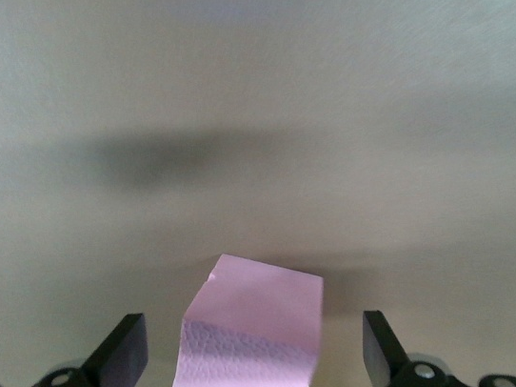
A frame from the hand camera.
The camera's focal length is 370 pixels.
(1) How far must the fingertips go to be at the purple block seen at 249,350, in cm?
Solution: About 2.0 centimetres
